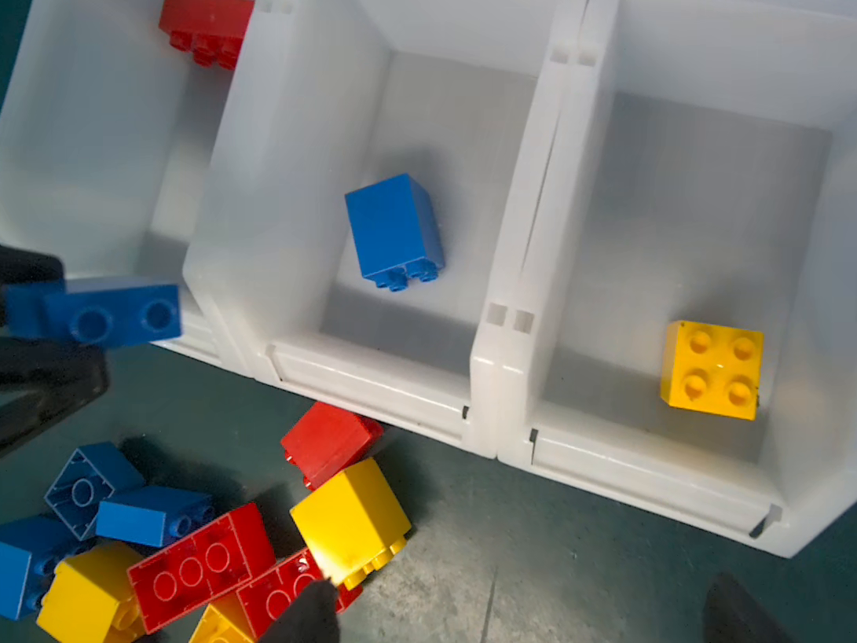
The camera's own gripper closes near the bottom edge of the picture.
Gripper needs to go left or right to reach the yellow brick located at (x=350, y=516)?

left

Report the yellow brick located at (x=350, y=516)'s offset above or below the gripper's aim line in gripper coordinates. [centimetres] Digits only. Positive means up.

-9.6

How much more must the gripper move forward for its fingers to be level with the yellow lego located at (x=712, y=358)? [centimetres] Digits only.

11.4

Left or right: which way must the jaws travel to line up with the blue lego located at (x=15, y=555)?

left

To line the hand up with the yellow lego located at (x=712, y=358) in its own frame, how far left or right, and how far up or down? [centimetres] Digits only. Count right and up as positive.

8.2, -2.0

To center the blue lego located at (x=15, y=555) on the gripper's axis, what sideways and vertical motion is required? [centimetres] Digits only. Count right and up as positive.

-24.7, -13.6

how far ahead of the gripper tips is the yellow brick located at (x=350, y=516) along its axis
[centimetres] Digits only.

11.2

